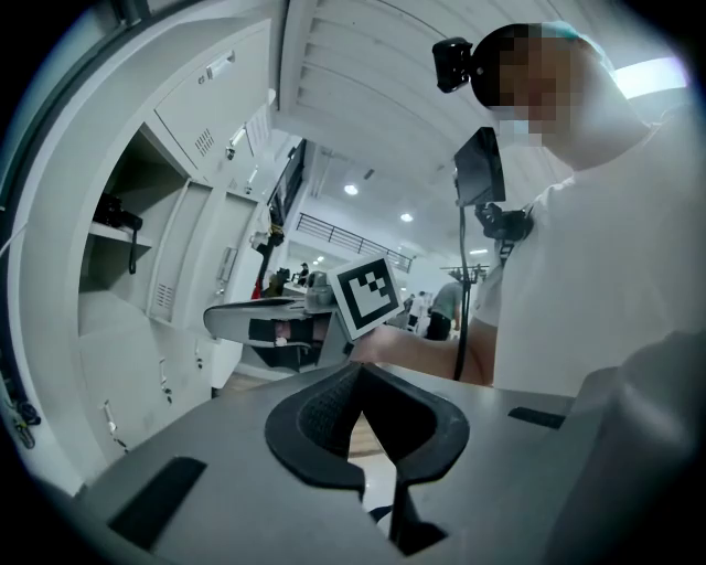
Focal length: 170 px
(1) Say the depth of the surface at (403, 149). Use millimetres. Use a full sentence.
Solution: The surface at (403, 149) lies at roughly 1516 mm from the camera.
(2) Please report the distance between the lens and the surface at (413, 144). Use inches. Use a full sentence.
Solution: The surface at (413, 144) is at a depth of 56.1 in.
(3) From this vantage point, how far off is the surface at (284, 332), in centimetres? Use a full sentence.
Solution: Seen from the camera, the surface at (284, 332) lies at a depth of 13.5 cm.
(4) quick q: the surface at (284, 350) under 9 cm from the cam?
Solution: no
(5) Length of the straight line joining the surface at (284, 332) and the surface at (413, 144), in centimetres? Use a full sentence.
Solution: Measured in 3D, the distance from the surface at (284, 332) to the surface at (413, 144) is 210.7 cm.
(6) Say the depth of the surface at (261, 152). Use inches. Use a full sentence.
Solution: Relative to the camera, the surface at (261, 152) sits at a depth of 26.4 in.
